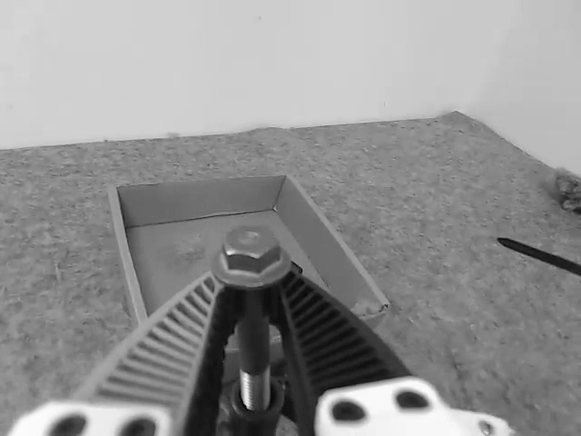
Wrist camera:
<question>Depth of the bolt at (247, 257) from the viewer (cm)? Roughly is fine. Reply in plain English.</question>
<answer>The camera is separated from the bolt at (247, 257) by 11 centimeters.</answer>
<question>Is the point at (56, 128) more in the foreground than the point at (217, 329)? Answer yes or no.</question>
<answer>No</answer>
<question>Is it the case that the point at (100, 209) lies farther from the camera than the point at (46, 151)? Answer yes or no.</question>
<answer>No</answer>
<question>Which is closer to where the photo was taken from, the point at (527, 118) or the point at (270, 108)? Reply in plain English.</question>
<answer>The nearer to the camera, of the point at (527, 118) and the point at (270, 108), is the point at (270, 108).</answer>
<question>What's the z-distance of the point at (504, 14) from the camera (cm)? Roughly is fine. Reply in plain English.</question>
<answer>Looking through the camera, the point at (504, 14) is about 62 centimeters away.</answer>
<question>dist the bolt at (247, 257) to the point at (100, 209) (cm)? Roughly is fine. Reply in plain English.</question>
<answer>The Euclidean distance from the bolt at (247, 257) to the point at (100, 209) measures 27 centimeters.</answer>
